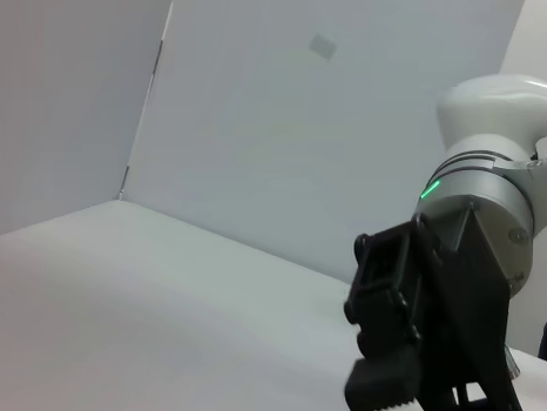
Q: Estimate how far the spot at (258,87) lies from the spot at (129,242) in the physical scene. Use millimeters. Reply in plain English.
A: The vector from the spot at (129,242) to the spot at (258,87) has a length of 256mm.
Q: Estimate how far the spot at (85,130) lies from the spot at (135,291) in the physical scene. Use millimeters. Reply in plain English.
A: The vector from the spot at (135,291) to the spot at (85,130) has a length of 223mm.
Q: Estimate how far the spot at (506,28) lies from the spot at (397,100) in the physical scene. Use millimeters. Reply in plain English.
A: The vector from the spot at (397,100) to the spot at (506,28) has a length of 144mm.
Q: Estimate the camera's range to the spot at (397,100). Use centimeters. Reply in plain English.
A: Looking through the camera, the spot at (397,100) is about 85.5cm away.
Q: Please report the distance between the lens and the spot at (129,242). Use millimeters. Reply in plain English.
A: Measured from the camera, the spot at (129,242) is 795mm away.
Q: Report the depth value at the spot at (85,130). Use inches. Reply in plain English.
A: In camera coordinates, the spot at (85,130) has a depth of 31.5in.
